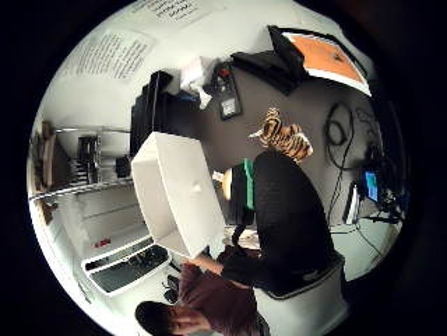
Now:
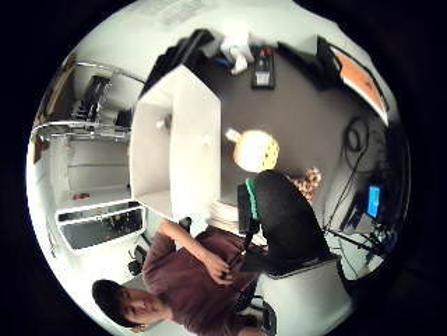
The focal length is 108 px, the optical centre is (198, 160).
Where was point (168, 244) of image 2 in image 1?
[194, 270]
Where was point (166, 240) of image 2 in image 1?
[192, 267]
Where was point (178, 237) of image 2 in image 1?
[201, 263]
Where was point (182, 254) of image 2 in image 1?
[208, 274]
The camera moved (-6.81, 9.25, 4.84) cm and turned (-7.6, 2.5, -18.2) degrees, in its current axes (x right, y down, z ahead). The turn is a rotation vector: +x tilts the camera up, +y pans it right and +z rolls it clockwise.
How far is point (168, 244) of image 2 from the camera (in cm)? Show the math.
In image 1: (194, 270)
Lens distortion: too large to triangulate
Depth by eye: about 42.8 cm
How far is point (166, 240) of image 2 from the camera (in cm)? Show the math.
In image 1: (192, 267)
Lens distortion: too large to triangulate
Depth by eye: about 44.0 cm
